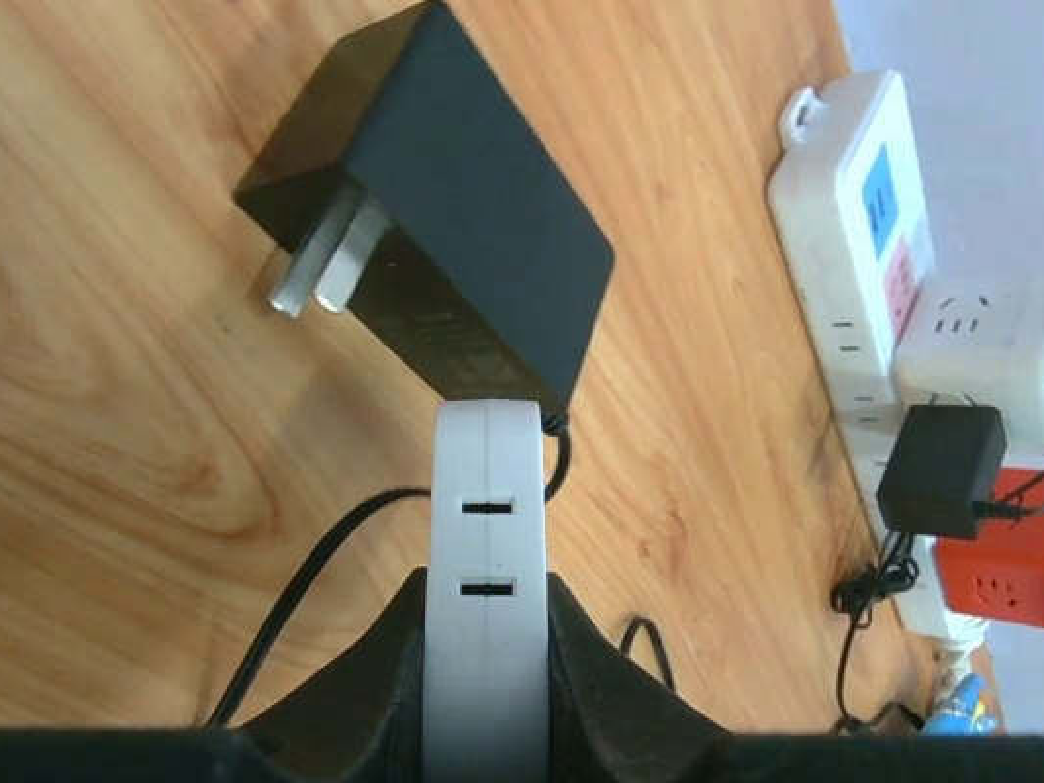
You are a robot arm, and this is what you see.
For which would a laser rangefinder at the camera measure a shorter light flight time: the black plug at (952, 441) or the black power adapter at (412, 194)?
a. the black plug b. the black power adapter
b
Which direction, left or right, must x grow across the image so that the white adapter at (994, 351) gets a smaller x than the black power adapter at (412, 194)?
a. left b. right
a
Should the operator aim the camera further left or right to frame the white power strip at (843, 194) in the middle?
a. left b. right
b
If the black plug at (952, 441) were pushed sideways toward the image's nearest edge, would it go left or right?
a. left b. right
b
After a horizontal flip of the picture, which one should I tell a viewer is the leftmost, the white power strip at (843, 194) or the black power adapter at (412, 194)?
a. the white power strip b. the black power adapter
a
